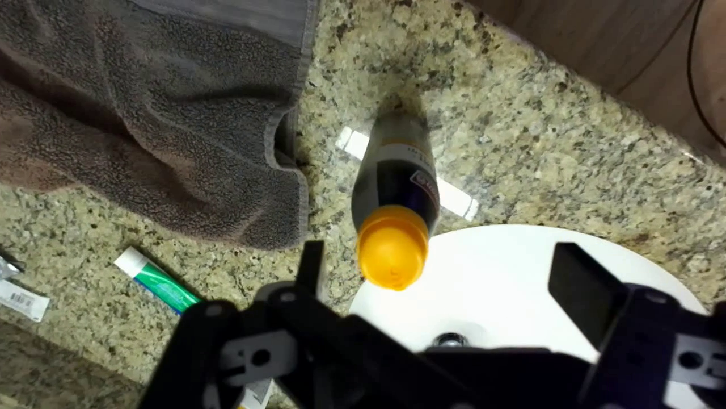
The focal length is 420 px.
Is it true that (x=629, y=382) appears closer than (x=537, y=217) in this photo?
Yes

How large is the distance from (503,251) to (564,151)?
0.108m

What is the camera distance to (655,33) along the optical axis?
1121mm

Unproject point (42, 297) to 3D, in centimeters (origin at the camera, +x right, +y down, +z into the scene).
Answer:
(-36.8, 10.4, 47.8)

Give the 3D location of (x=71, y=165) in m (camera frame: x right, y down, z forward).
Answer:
(-0.223, -0.031, 0.318)

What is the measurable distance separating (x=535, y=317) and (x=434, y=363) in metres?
0.389

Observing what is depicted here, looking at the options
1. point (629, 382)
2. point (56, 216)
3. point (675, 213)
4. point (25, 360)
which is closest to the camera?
point (629, 382)

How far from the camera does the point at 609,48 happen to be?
3.771 feet

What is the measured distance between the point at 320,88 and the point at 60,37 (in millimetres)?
202

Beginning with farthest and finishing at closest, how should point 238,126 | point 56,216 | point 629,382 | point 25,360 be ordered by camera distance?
point 25,360, point 56,216, point 238,126, point 629,382

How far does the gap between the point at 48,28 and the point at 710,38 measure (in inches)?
56.93

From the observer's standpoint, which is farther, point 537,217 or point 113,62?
point 537,217

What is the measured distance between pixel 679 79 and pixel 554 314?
1.112 meters

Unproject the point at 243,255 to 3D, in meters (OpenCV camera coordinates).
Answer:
(-0.123, 0.050, 0.431)

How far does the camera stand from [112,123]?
0.359 meters

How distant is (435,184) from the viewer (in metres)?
0.249

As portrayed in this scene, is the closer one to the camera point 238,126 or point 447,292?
point 238,126

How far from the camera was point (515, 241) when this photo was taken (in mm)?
394

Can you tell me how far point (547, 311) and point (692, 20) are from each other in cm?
112.9

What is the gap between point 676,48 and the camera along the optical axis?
1.130 m

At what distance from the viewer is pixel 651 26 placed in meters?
1.115

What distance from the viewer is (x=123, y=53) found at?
328mm

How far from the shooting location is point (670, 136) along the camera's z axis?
338mm
